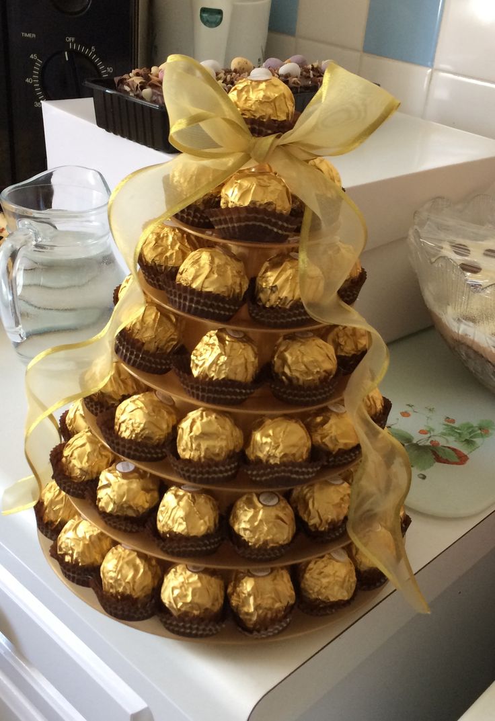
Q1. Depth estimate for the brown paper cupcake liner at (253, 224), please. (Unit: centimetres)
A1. 49.9

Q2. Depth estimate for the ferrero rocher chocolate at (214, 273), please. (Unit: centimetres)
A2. 50.1

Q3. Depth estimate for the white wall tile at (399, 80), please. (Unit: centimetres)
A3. 97.7

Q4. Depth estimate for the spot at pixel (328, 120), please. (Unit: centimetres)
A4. 48.7

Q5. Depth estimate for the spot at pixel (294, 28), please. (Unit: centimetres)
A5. 103.0

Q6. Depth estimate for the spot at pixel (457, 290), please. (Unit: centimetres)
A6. 75.8

